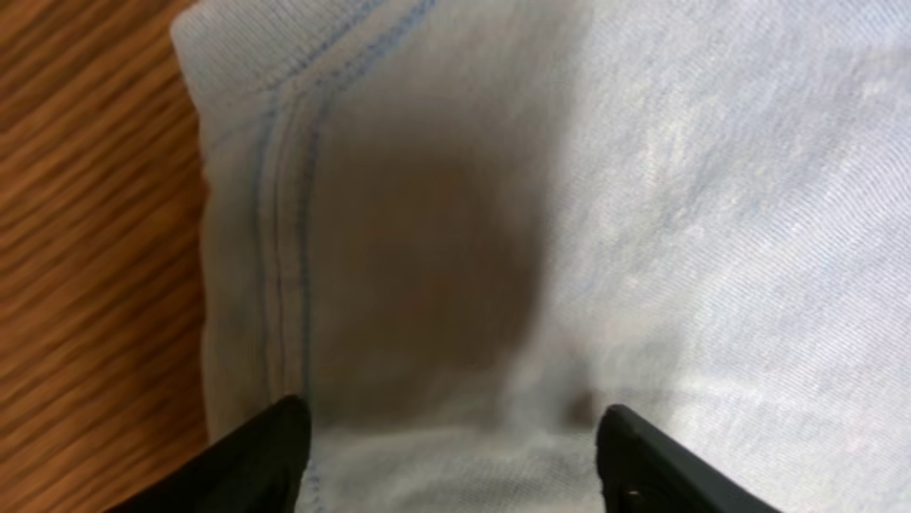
Vertically, in the gripper's view, how far is the fabric at (558,213) from the jaws' center line?
Up by 3.8 cm.
how far do I still have to push forward to be even with the fabric at (558,213)
1.9 cm.
How much left-right adjustment before the fingers are lined up with the fabric at (558,213)?
Right by 2.2 cm.
